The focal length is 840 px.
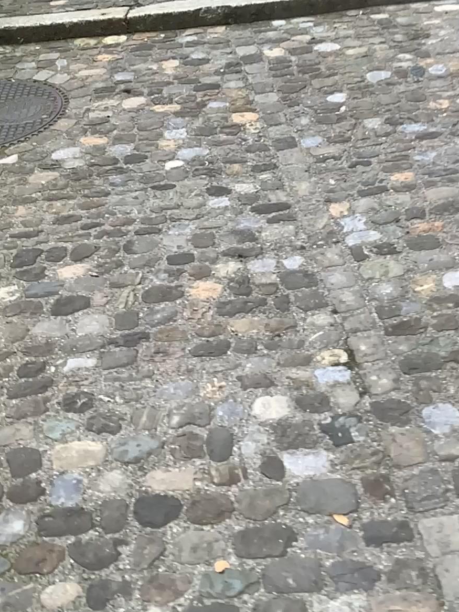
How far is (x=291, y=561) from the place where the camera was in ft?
5.36

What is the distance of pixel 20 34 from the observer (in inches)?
157

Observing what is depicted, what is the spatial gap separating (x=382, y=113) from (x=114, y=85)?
114 cm

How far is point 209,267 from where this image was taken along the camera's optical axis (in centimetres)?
238

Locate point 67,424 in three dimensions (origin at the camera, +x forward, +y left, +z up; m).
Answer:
(1.94, 0.36, -0.26)

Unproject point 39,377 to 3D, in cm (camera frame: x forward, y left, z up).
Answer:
(206, 46, -17)

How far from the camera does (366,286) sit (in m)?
2.25

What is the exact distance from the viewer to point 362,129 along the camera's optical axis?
2.95m

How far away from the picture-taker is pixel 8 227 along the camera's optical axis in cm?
262

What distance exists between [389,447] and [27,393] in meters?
0.85

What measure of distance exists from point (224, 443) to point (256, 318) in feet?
1.40

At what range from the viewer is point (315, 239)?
8.03 feet

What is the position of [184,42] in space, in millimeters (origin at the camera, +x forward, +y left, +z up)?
(3753, 205, 1205)

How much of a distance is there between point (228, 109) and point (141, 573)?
1987 mm

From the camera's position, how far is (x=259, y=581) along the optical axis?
161 cm

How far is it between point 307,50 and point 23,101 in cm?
122

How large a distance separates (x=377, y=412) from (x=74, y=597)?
0.74m

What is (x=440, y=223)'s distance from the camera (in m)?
2.44
